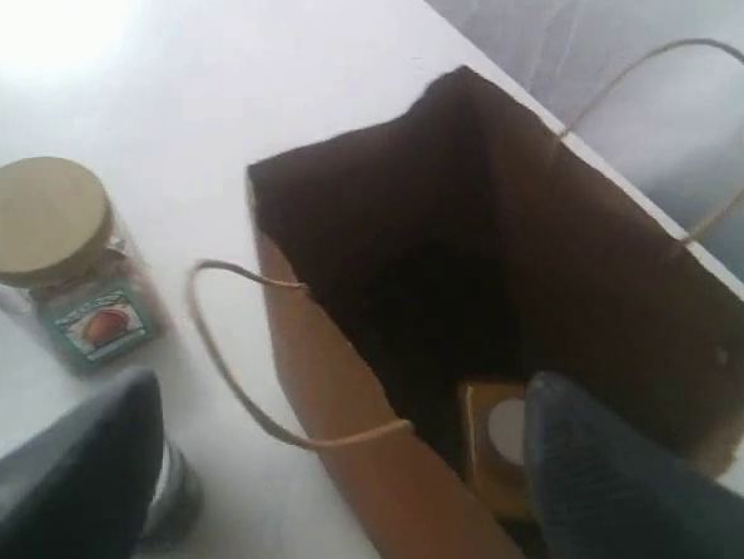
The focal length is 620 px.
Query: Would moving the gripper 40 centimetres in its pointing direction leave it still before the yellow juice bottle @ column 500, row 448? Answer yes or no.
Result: No
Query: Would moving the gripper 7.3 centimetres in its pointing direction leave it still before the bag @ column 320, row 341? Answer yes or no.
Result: Yes
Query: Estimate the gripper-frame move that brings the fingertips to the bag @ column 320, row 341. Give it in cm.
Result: 0.8 centimetres to the left, then 6.3 centimetres down, then 14.5 centimetres forward
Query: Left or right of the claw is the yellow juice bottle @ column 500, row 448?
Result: Right
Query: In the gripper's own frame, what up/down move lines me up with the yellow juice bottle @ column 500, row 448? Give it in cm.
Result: 15.5 centimetres down
